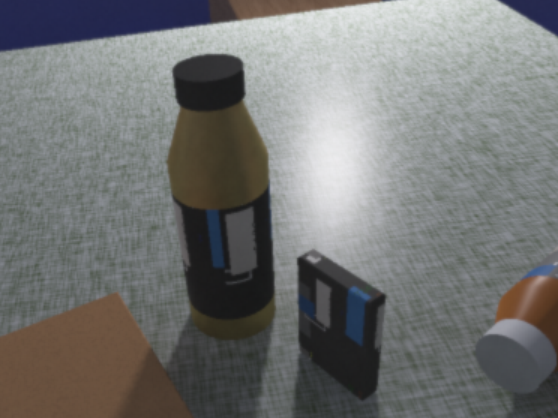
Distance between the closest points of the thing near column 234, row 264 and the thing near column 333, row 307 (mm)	24
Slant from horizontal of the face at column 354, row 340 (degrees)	90
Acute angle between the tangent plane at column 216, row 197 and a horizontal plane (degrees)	90
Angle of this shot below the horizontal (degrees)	34
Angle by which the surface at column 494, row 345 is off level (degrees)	90
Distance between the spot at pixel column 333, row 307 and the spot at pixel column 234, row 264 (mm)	52
